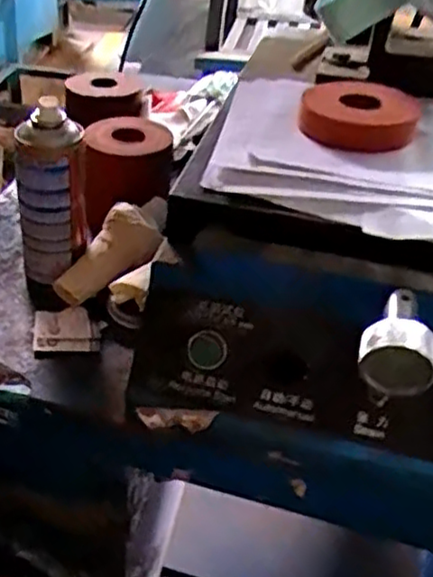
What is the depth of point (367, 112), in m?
0.560
